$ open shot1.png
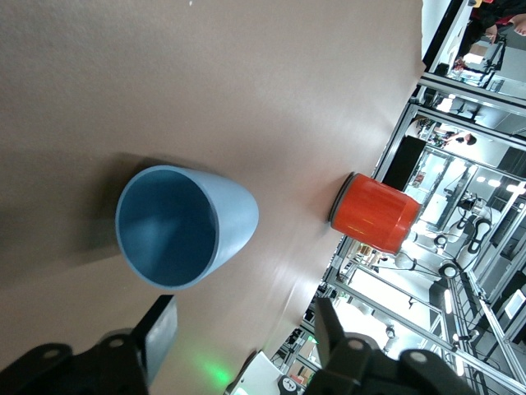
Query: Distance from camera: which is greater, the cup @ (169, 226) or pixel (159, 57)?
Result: Looks like the cup @ (169, 226).
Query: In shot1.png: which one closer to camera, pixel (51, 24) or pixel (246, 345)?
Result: That's pixel (51, 24).
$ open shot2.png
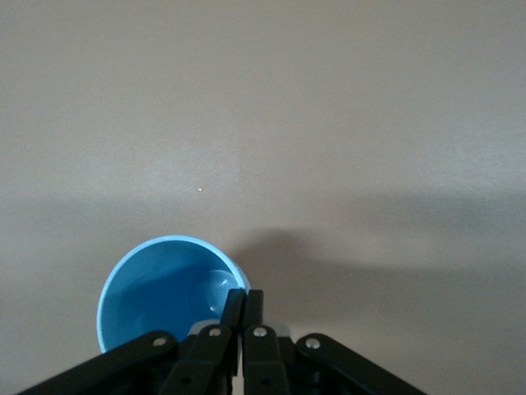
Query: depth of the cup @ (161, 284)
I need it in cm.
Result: The camera is 21.4 centimeters from the cup @ (161, 284).
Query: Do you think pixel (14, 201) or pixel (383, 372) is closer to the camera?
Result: Pixel (383, 372), I think.
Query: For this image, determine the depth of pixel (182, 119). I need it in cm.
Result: It's about 28.0 centimeters away.
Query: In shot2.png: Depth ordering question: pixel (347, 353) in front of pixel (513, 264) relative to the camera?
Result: yes
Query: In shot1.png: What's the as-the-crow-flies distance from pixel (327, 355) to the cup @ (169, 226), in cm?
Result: approx 17.9 centimeters
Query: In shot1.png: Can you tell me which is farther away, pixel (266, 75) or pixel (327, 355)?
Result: Farther: pixel (266, 75)
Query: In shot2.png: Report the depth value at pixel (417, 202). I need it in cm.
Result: Depth: 25.5 centimeters.
